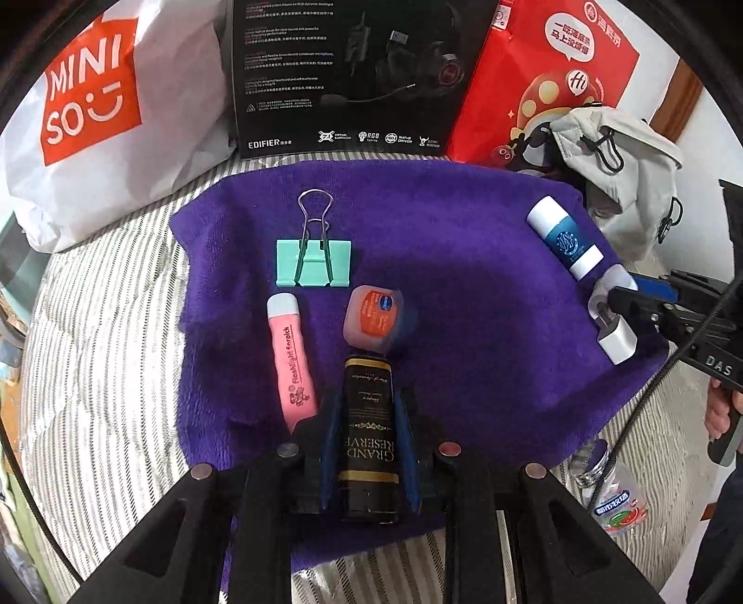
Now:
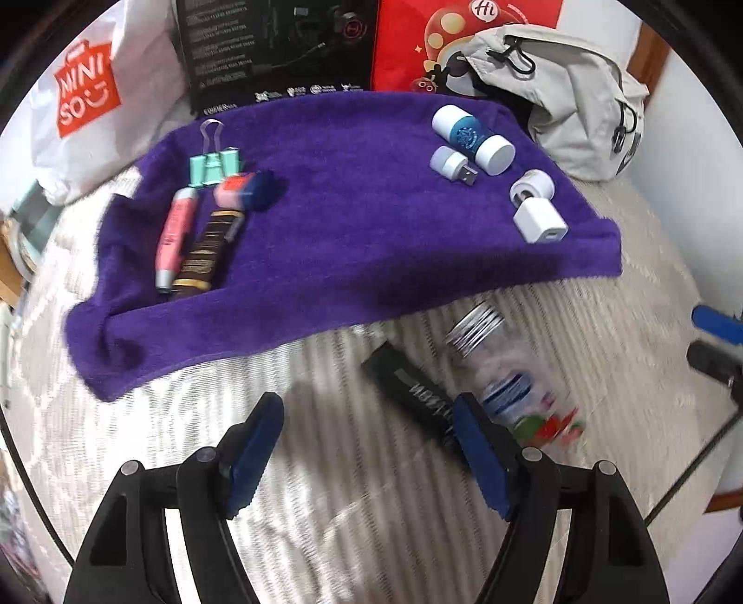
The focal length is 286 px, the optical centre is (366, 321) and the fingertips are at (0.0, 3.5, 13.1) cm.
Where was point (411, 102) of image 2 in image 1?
[507, 183]
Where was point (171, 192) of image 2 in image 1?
[256, 297]
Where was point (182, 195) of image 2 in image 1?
[282, 308]
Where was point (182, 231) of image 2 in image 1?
[308, 377]
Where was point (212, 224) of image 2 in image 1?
[362, 380]
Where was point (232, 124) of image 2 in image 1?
[317, 184]
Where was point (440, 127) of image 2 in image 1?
[538, 222]
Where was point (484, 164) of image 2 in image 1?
[578, 273]
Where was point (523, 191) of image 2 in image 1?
[600, 302]
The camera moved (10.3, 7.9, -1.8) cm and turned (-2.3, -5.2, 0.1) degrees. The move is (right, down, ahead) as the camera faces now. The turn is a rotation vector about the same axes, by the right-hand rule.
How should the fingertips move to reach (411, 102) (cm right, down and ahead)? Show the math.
Match in image 1: (507, 183)
Lens distortion: too large to triangulate
Depth ~ 21.3 cm
Right of the camera ~ 4.3 cm
Down from the camera ~ -21.1 cm
From the fingertips = (right, down, depth) - fingertips = (4.3, -21.1, 21.3) - (0.0, 3.5, 13.1) = (4.3, -24.6, 8.2) cm
Between the fingers? no
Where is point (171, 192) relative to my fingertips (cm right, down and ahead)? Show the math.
Match in image 1: (256, 297)
Lens distortion: too large to triangulate
Depth ~ 16.2 cm
Right of the camera ~ -14.8 cm
Down from the camera ~ -9.8 cm
From the fingertips = (right, down, depth) - fingertips = (-14.8, -9.8, 16.2) - (0.0, 3.5, 13.1) = (-14.8, -13.3, 3.1) cm
Between the fingers? no
